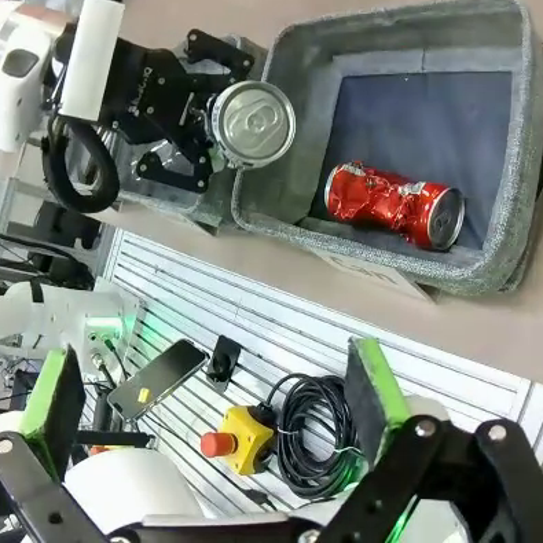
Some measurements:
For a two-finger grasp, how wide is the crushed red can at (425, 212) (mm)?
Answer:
about 45 mm
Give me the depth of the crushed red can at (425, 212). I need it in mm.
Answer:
about 367 mm
